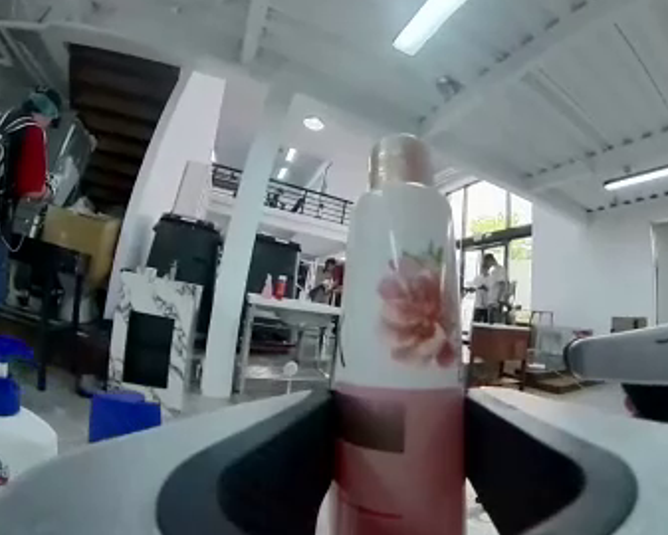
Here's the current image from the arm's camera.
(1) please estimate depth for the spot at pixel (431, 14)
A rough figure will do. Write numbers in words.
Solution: One hundred thirty-eight centimetres
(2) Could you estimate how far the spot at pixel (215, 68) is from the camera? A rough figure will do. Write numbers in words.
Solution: Two hundred thirty-seven centimetres
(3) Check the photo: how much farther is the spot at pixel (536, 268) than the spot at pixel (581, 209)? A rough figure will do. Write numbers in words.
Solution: Eighty-eight centimetres
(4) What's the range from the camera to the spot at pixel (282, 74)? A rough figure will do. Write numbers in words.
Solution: Two hundred forty-eight centimetres
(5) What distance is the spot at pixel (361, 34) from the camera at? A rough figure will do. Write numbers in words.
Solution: Two hundred one centimetres
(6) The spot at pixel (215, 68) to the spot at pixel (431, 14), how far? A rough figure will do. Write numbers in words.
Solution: One hundred ninety-six centimetres
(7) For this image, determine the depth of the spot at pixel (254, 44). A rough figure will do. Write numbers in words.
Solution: Two hundred twelve centimetres
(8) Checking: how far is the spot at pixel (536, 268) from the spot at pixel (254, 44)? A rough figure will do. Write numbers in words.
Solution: Five hundred sixty-one centimetres
